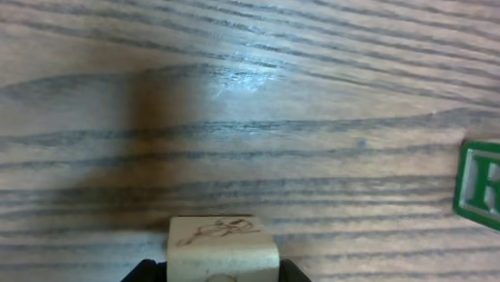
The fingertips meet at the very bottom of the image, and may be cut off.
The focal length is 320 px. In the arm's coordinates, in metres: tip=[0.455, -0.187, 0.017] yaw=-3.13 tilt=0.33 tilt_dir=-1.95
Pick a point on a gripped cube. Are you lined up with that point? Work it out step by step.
Gripped cube: at (221, 248)
Where the gripper would land: (206, 277)
Error right in the image ≈ 0.003 m
Error up in the image ≈ 0.013 m
Image right, in the arm's axes = (cos(yaw), sin(yaw)) = (cos(-3.13), sin(-3.13)) = (-1.000, -0.012)
Image up, in the arm's axes = (-sin(yaw), cos(yaw)) = (0.012, -1.000)
Move = error right × image right + error up × image up = 0.003 × (-1.000, -0.012) + 0.013 × (0.012, -1.000) = (-0.003, -0.013) m
Goal = tip + move = (0.455, -0.187) + (-0.003, -0.013) = (0.452, -0.200) m
Length of the move = √((-0.003)² + (-0.013)²) = 0.013 m
Lined up (within 0.02 m)? 0.013 < 0.02, so yes
